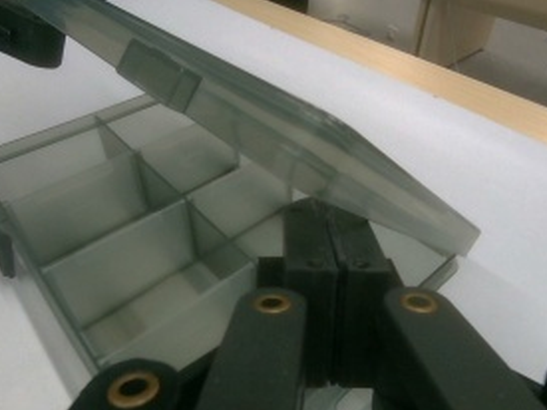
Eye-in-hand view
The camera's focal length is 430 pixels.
> I want the one farther from the camera, point column 104, row 293 or point column 124, row 122.
point column 124, row 122
> Straight-line distance, point column 341, row 325 to point column 124, row 122? Answer in centimeters. A rough figure will do.
21 cm
> Of the two, point column 341, row 325 and point column 366, row 16, which one is farther back?
point column 366, row 16
> For point column 484, row 44 and point column 134, row 124, which is farther from the camera?
point column 484, row 44
> Determine the distance from point column 484, row 44 to point column 366, row 16. Answer in centimeters. A rough figure will do.
62 cm
> Camera-to-point column 168, row 166 range? Answer in centimeters. A rough figure will do.
24 cm
